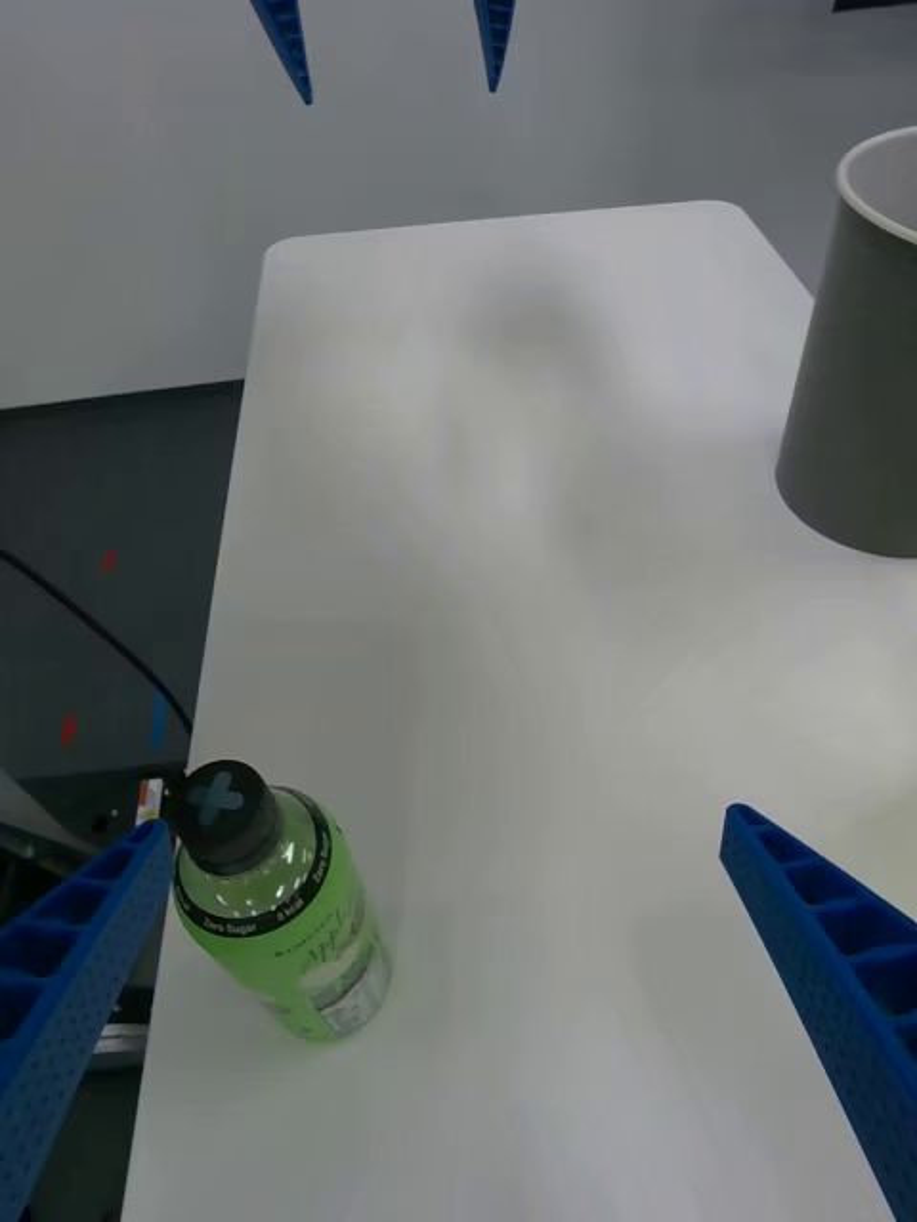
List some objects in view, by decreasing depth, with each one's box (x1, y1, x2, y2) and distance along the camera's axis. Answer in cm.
1. gray cup: [776, 128, 917, 558]; 52.6 cm
2. green bottle: [166, 760, 392, 1041]; 24.7 cm

